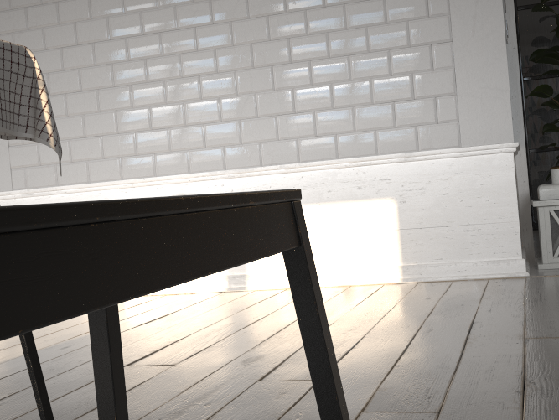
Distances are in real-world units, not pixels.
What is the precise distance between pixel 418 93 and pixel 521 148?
2.55 ft

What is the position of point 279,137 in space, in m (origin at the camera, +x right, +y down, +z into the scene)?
(0.00, -0.35, 3.57)

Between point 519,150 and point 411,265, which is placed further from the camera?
point 519,150

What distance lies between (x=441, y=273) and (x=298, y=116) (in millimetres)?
994

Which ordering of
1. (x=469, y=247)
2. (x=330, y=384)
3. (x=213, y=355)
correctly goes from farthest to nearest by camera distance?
(x=469, y=247)
(x=213, y=355)
(x=330, y=384)

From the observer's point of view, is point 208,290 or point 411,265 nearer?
point 411,265

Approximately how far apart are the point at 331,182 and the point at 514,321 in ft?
4.70

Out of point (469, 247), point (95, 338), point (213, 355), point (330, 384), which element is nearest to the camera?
point (330, 384)

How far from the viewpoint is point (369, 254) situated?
11.4 ft

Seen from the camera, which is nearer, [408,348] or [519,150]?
[408,348]

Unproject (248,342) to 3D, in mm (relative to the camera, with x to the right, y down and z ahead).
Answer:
(-96, 414, 2335)

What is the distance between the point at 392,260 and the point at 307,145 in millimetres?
676

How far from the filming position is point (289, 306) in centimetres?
300

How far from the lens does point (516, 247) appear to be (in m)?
3.26

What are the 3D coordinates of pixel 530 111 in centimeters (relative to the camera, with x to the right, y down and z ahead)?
(201, -79, 584)

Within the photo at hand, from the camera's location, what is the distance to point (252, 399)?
5.48 feet

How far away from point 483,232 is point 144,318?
1526 millimetres

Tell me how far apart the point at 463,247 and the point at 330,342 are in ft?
7.38

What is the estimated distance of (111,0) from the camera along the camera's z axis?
12.5 ft

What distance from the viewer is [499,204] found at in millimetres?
3271

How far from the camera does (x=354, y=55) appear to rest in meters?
3.43

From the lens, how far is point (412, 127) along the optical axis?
3362 millimetres

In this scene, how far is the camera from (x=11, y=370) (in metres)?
2.25
